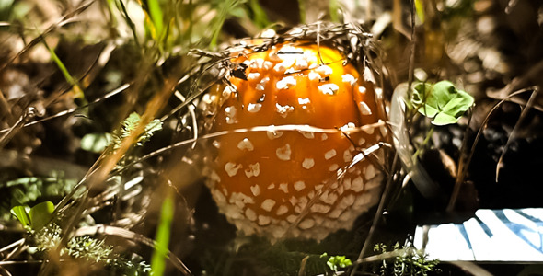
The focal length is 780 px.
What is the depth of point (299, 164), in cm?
22.8
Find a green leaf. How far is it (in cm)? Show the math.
Position in the image: (441, 102)
Endpoints: (412, 96), (469, 107)
Size in the image = sqrt((469 - 412)^2 + (107 - 96)^2) = 58 px
Real size: about 1.8 cm
Distance from the camera = focal length * real size / size in the image = 780 * 1.8 / 58 = 24.2 cm
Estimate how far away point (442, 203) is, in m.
0.240
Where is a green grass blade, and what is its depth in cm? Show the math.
Position in the image: (65, 72)
Endpoints: (42, 40), (84, 98)
Size in the image = sqrt((84 - 42)^2 + (98 - 40)^2) = 72 px
Real size: about 2.4 cm
Distance from the camera = focal length * real size / size in the image = 780 * 2.4 / 72 = 26.0 cm
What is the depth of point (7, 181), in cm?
24.8
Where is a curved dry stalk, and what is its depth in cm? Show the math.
Position in the image: (470, 155)
Endpoints: (445, 209), (525, 88)
Size in the image = sqrt((525 - 445)^2 + (209 - 88)^2) = 145 px
Real size: about 4.5 cm
Distance from the camera = focal length * real size / size in the image = 780 * 4.5 / 145 = 24.2 cm
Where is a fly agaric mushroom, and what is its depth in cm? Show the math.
Position in the image: (295, 155)
Endpoints: (294, 43), (294, 236)
Size in the image = 236 - 43 = 193 px
Real size: about 5.7 cm
Distance from the camera = focal length * real size / size in the image = 780 * 5.7 / 193 = 23.0 cm
